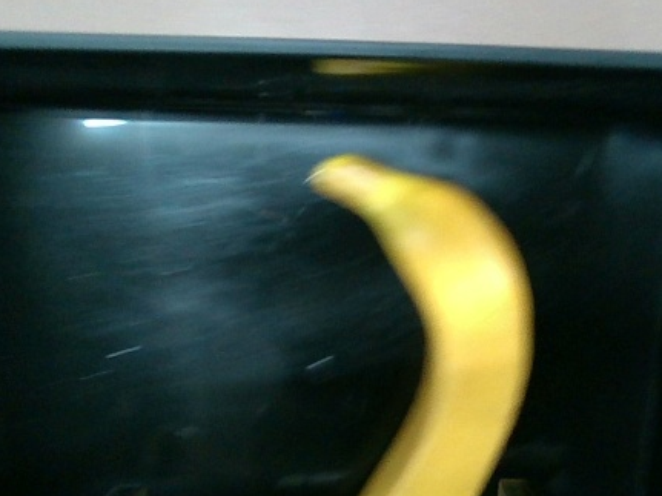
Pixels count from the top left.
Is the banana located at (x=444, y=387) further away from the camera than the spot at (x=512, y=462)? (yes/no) No
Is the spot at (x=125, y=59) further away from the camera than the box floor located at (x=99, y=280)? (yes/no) No
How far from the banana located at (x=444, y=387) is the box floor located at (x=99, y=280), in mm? It comes to 149 mm.
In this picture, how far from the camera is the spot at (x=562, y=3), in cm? Looks like 23.3 cm.
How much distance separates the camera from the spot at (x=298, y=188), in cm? Estimated at 24.5 cm.
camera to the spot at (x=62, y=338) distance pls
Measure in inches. Somewhere near 10.2 in.
